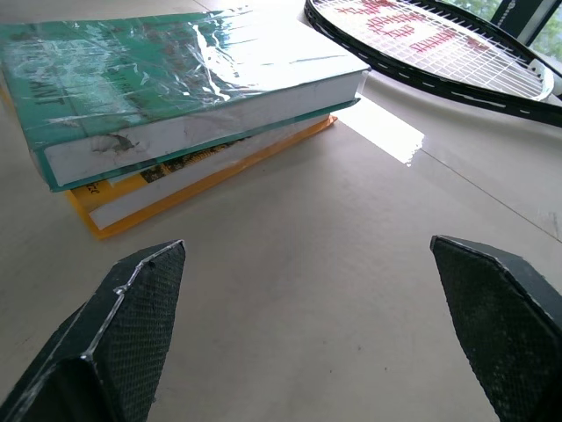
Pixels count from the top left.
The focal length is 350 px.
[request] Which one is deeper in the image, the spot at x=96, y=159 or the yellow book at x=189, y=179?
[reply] The yellow book at x=189, y=179 is farther.
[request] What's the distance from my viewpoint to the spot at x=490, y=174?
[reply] 29.8 cm from the camera.
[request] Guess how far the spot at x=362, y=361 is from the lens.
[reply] The camera is 16.8 cm from the spot at x=362, y=361.
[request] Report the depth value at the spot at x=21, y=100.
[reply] Roughly 16.8 cm from the viewpoint.
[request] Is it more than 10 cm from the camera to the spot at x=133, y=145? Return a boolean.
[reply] true
